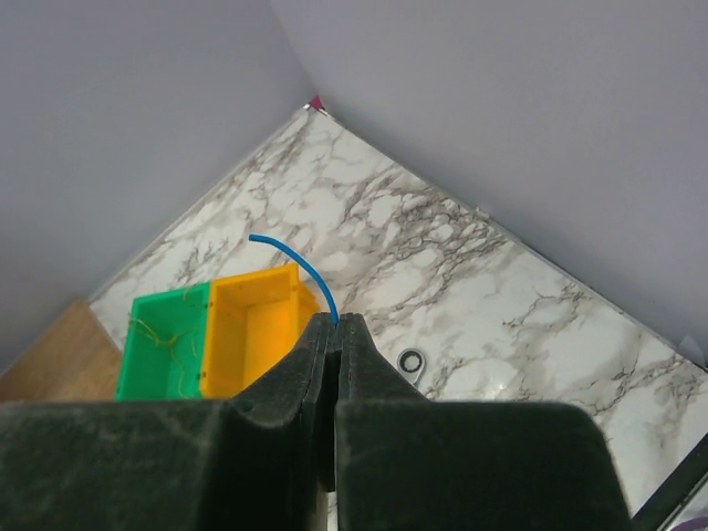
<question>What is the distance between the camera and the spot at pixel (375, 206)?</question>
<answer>628 millimeters</answer>
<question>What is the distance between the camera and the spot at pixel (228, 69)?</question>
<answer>662 millimeters</answer>
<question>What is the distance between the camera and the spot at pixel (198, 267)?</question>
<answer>683 millimeters</answer>
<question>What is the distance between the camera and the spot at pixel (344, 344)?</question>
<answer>110 millimeters</answer>
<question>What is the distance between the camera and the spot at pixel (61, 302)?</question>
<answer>712 millimeters</answer>
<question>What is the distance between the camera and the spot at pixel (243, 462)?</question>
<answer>40 millimeters</answer>
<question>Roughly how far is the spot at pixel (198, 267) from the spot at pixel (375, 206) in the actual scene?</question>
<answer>295 millimeters</answer>
